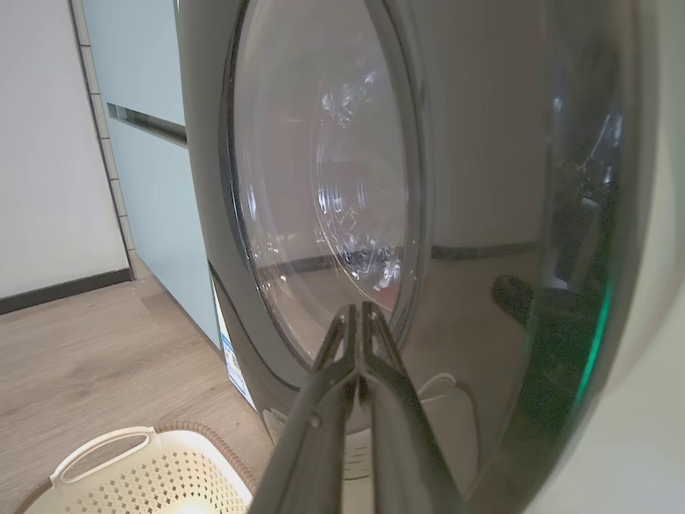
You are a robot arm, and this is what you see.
> Determine the distance from the point at (128, 237) to the point at (17, 320). Measure in millimeters.
347
> Camera-to-point at (657, 238) range (millimeters)?
150
> How far from the camera would you say the point at (128, 237) is (millimeters)?
1082
> Compare the point at (94, 149) with the point at (123, 22): which one is closer to the camera?
point at (123, 22)
> What's the camera's distance to the point at (131, 173) (millimeters)?
837
